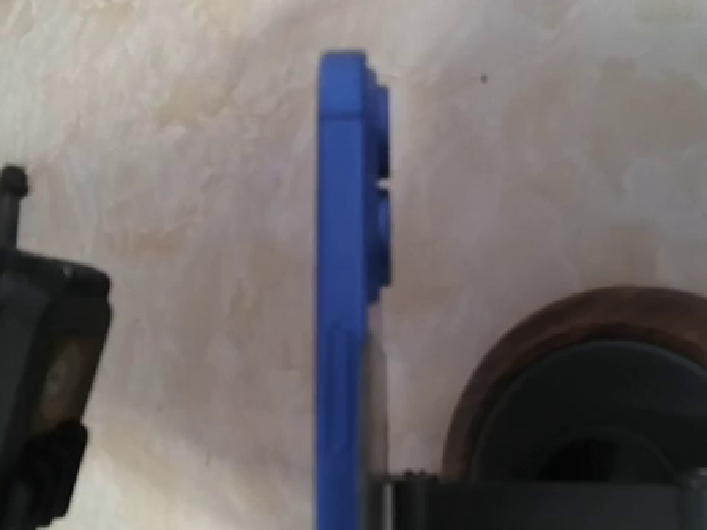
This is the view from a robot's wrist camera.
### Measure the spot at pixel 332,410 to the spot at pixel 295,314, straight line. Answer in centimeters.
Around 13.7 centimeters, point to point.

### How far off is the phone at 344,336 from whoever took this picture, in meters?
The phone at 344,336 sits about 0.113 meters away.

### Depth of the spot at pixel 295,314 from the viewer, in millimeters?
248 millimeters or so.

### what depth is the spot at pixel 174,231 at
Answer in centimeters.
The camera is 30.1 centimeters from the spot at pixel 174,231.

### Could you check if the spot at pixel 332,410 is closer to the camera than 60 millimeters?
No.

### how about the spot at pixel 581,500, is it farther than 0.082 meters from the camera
Yes.

